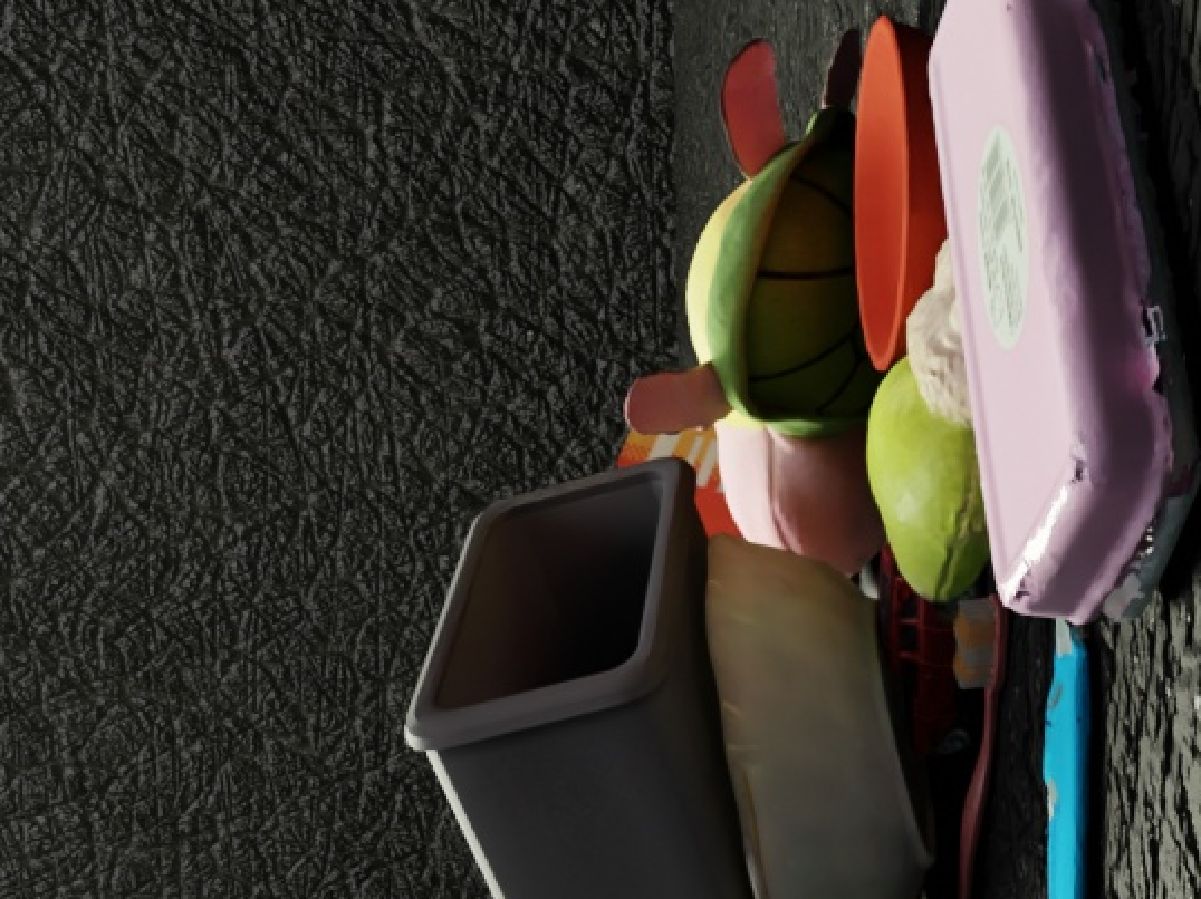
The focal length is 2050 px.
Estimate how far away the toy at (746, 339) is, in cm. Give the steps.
Edges: (742, 46), (763, 547)
Physical size ≈ 21.5 cm
Apparent size = √((763 − 742)² + (547 − 46)²) = 501 px
Depth = focal length × physical size ÷ apparent size = 2050 × 21.5 ÷ 501 = 88.0 cm
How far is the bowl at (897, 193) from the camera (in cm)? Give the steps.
Edges: (879, 17), (888, 367)
Physical size ≈ 12.5 cm
Apparent size = √((888 − 879)² + (367 − 17)²) = 350 px
Depth = focal length × physical size ÷ apparent size = 2050 × 12.5 ÷ 350 = 73.2 cm
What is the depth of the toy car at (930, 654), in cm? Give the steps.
Edges: (893, 563), (905, 749)
Physical size ≈ 7.0 cm
Apparent size = √((905 − 893)² + (749 − 563)²) = 186 px
Depth = focal length × physical size ÷ apparent size = 2050 × 7.0 ÷ 186 = 77.2 cm
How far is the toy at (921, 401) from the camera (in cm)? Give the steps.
Edges: (939, 252), (981, 583)
Physical size ≈ 11.0 cm
Apparent size = √((981 − 939)² + (583 − 252)²) = 334 px
Depth = focal length × physical size ÷ apparent size = 2050 × 11.0 ÷ 334 = 67.5 cm
